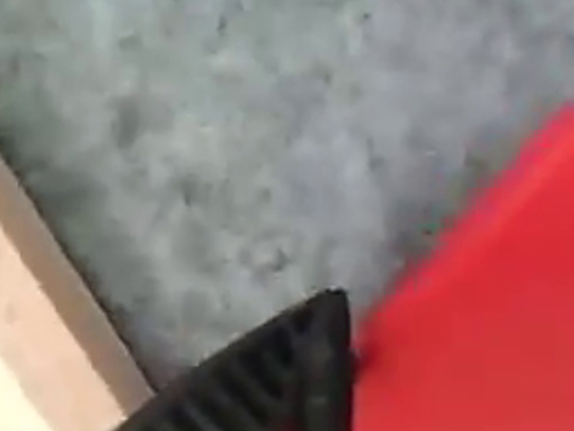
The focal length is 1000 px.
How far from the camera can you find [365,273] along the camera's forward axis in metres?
0.131

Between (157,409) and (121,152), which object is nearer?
(157,409)

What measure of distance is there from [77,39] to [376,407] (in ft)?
0.194

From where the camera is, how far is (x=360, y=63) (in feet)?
0.393

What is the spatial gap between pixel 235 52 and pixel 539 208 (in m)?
0.041

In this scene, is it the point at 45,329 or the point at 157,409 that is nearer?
the point at 157,409

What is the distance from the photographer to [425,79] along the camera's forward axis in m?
0.119

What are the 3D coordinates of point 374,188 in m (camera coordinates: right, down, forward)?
(0.011, -0.003, 0.126)

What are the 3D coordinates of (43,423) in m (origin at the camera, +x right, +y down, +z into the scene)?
(-0.032, 0.027, 0.142)

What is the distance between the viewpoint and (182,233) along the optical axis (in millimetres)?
131

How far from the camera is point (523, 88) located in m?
0.119

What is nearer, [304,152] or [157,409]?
[157,409]

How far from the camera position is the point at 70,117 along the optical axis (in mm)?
125

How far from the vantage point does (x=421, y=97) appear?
0.120 meters

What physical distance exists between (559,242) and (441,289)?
1.6 cm

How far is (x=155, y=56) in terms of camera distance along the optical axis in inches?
4.79

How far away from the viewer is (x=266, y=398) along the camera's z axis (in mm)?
108

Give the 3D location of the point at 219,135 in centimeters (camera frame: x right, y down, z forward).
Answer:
(-0.8, -1.0, 12.5)

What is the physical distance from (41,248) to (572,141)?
65mm
